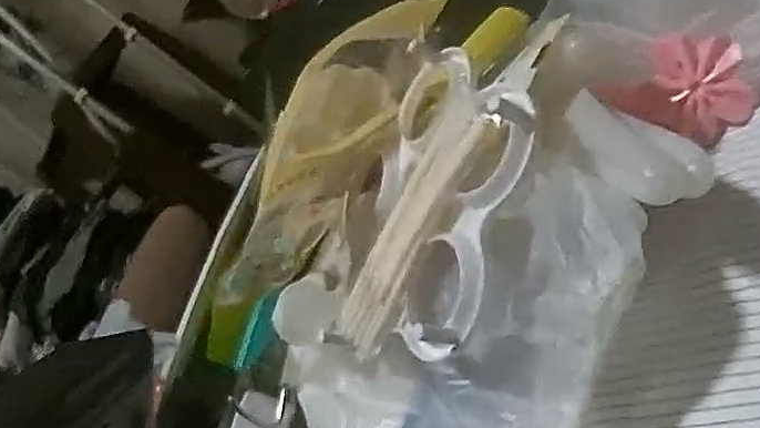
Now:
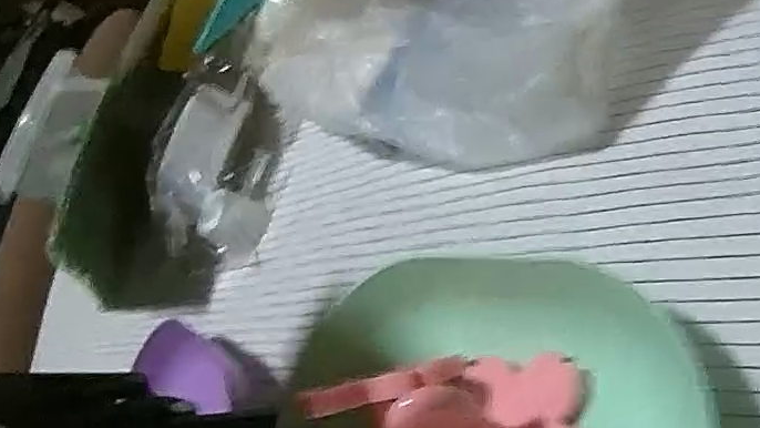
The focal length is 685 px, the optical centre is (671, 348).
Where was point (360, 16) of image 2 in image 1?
[375, 375]
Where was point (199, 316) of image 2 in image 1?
out of view
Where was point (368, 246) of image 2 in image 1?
out of view
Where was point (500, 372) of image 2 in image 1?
out of view
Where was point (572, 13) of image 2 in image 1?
out of view
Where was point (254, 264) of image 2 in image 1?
out of view
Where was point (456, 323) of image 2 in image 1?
out of view
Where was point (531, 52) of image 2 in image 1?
out of view
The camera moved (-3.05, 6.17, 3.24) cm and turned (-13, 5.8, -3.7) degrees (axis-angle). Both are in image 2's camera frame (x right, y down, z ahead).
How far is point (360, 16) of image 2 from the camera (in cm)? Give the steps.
Match in image 1: (375, 375)
Lens distortion: too large to triangulate
Depth by eye ≈ 19.4 cm
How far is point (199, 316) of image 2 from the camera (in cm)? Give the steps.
Match in image 1: out of view, so can't triangulate
Depth by eye ≈ 26.1 cm
